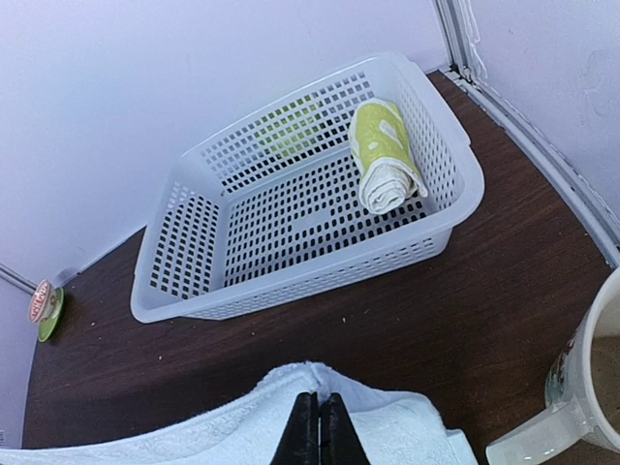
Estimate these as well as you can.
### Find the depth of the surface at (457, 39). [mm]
419 mm

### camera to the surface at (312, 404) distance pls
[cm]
8.2 cm

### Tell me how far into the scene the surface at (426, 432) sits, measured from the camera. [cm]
17.3 cm

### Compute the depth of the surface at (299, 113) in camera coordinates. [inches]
15.8 in

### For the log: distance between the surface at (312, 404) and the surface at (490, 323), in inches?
8.6 in

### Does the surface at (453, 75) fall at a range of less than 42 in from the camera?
yes

